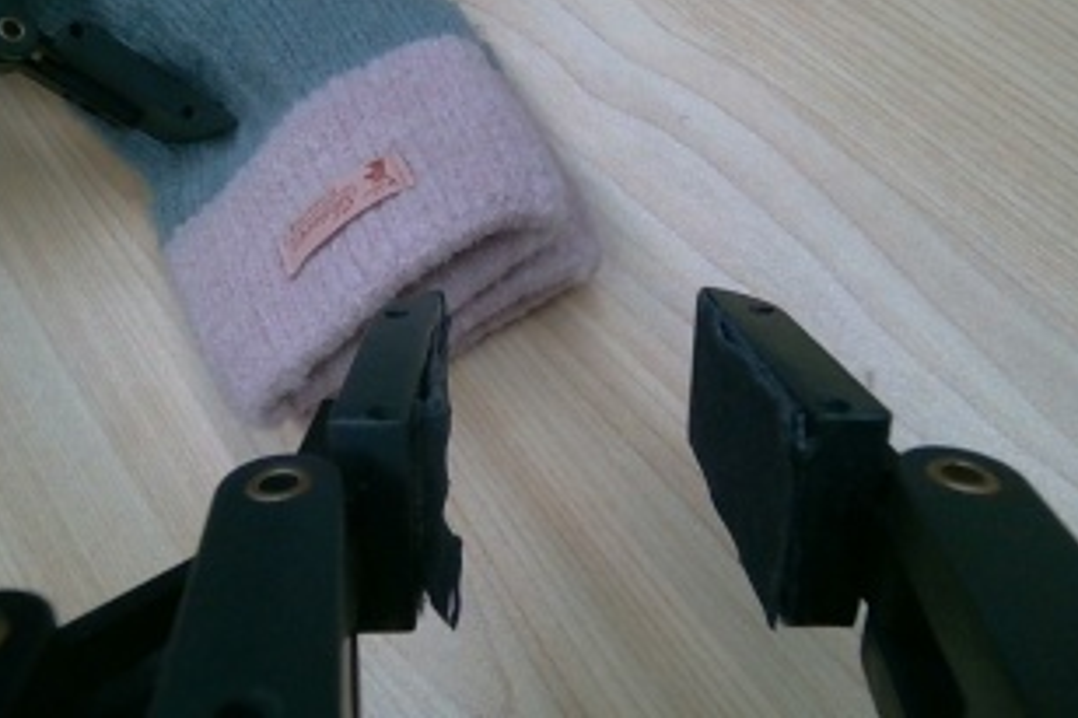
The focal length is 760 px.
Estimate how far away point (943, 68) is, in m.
0.19
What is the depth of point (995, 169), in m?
0.18
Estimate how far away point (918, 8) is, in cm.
19.3
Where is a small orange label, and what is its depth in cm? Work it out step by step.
Position in the image: (379, 180)
Edges: (282, 255), (400, 162)
Size in the image = √((400 − 282)² + (255 − 162)²) = 150 px
Physical size ≈ 3.3 cm
Distance = focal length × physical size ÷ size in the image = 760 × 3.3 ÷ 150 = 16.7 cm
